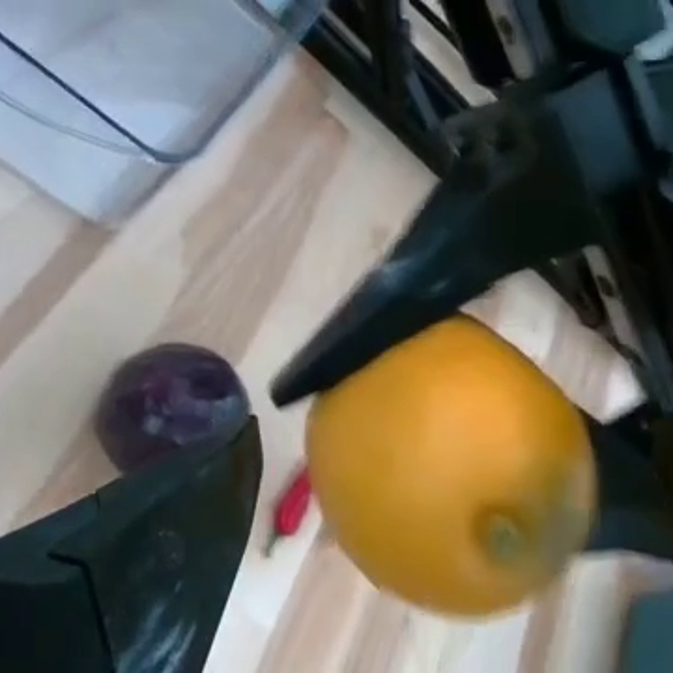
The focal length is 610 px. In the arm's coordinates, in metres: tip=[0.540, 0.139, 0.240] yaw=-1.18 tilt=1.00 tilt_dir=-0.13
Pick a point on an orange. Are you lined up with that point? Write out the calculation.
Orange: at (449, 464)
Spot straight below the gripper: (462, 443)
Error right in the picture ≈ -0.005 m
Error up in the picture ≈ -0.005 m
Picture right, in the arm's axes = (cos(yaw), sin(yaw)) = (cos(-1.18), sin(-1.18)) = (0.381, -0.925)
Picture up, in the arm's axes = (-sin(yaw), cos(yaw)) = (0.925, 0.381)
Move = error right × picture right + error up × picture up = -0.005 × (0.381, -0.925) + (-0.005) × (0.925, 0.381) = (-0.007, 0.003) m
New position = tip + move = (0.540, 0.139) + (-0.007, 0.003) = (0.533, 0.142) m
Distance to move = √((-0.007)² + 0.003²) = 0.008 m
Lined up (within 0.02 m)? 0.008 < 0.02, so yes
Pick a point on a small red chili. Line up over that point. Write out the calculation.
Small red chili: at (290, 503)
Spot straight below the gripper: (462, 443)
Error right in the picture ≈ 0.083 m (measured in the arm's xy plane; from this camera angle, the point appears left of the landing spot)
Error up in the picture ≈ 0.033 m (measured in the arm's xy plane; from this camera angle, the point appears below the landing spot)
Picture right, in the arm's axes = (cos(yaw), sin(yaw)) = (cos(-1.18), sin(-1.18)) = (0.381, -0.925)
Picture up, in the arm's axes = (-sin(yaw), cos(yaw)) = (0.925, 0.381)
Move = error right × picture right + error up × picture up = 0.083 × (0.381, -0.925) + 0.033 × (0.925, 0.381) = (0.062, -0.064) m
New position = tip + move = (0.540, 0.139) + (0.062, -0.064) = (0.602, 0.075) m
Distance to move = √(0.062² + (-0.064)²) = 0.089 m
Lined up to begin with (within 0.02 m)? 0.089 ≥ 0.02, so no
